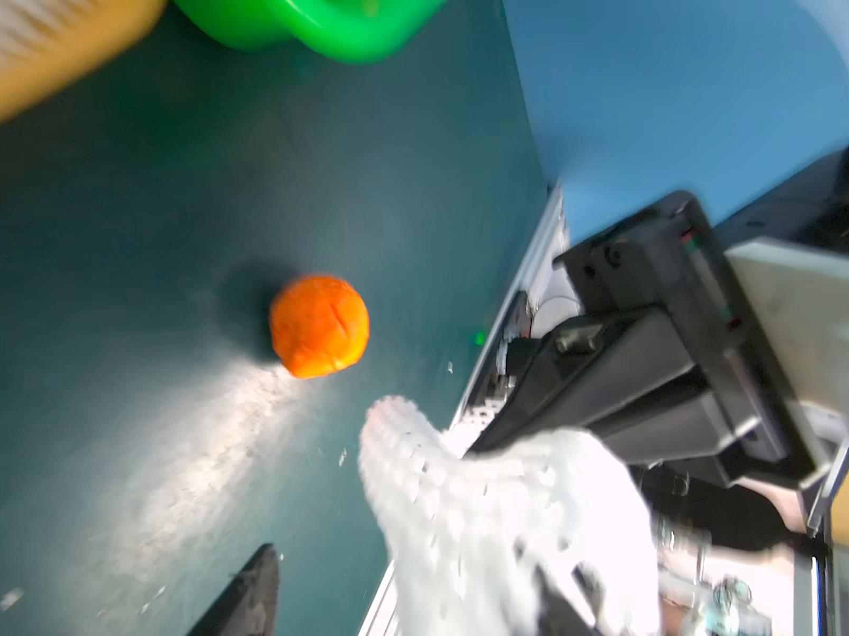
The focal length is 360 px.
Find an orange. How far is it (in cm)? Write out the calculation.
Location: (318, 310)
Edge pixels: (313, 276), (325, 374)
Apparent size = sqrt((325 - 313)^2 + (374 - 276)^2) = 99 px
Real size ≈ 6.0 cm
Depth = focal length * real size / apparent size = 360 * 6.0 / 99 = 21.8 cm
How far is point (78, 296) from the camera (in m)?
0.161
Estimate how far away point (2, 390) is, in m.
0.146
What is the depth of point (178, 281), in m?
0.190
